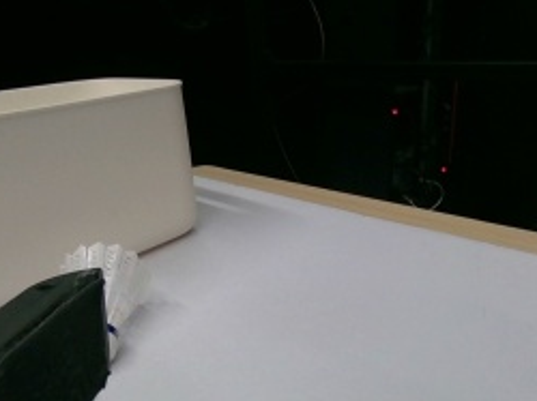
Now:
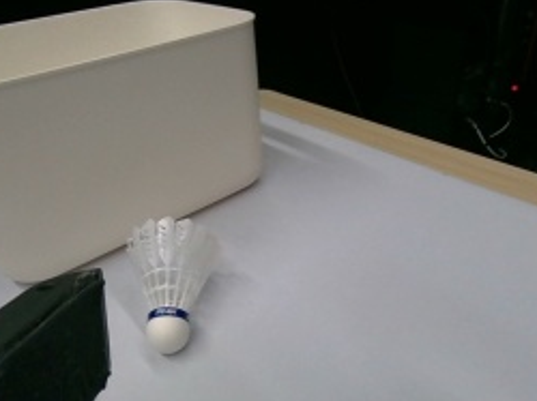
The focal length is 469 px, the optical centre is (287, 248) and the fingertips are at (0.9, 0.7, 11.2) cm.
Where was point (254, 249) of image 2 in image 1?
[189, 283]
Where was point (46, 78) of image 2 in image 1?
out of view
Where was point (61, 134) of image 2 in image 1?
out of view
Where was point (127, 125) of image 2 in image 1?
[62, 169]
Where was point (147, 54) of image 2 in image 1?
[81, 107]
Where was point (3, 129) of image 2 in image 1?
out of view
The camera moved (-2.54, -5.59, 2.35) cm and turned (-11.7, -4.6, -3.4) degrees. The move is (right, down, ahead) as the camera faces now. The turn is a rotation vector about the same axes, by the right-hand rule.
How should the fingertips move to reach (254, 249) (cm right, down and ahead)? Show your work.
Same point in image 1: (189, 283)
Lens distortion: small
Corrected for the turn = (189, 283) rotated by (11.7, 4.6, 3.4) degrees = (228, 182)
Shift in y = 182 - 249 = -67 px
Pixels from centre = 182 - 248 = -66 px
Depth = (focal length × move down - pixels from centre × move ahead) / shift = (469 × (-5.59) - (-66) × 2.35) / (-67) = (-2621.71 - (-155.1)) / (-67) = -2466.61 / (-67) = 36.8 cm
Right of the camera = (x - centre x) × depth / focal length = (254 - 287) × 36.8 / 469 = -2.6 cm
Down from the camera = (y - centre y) × depth / focal length = (249 - 248) × 36.8 / 469 = 0.1 cm
Offset = (right, down, depth) - fingertips = (-2.6, 0.1, 36.8) - (0.9, 0.7, 11.2) = (-3.5, -0.6, 25.6) cm
Between the fingers? no
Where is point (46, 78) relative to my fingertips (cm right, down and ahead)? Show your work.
Same point in image 1: out of view, so can't triangulate
Depth ≈ 27.7 cm
Right of the camera ≈ -14.4 cm
Down from the camera ≈ -10.2 cm
Offset = (right, down, depth) - fingertips = (-14.4, -10.2, 27.7) - (0.9, 0.7, 11.2) = (-15.3, -10.9, 16.5) cm
Between the fingers? no
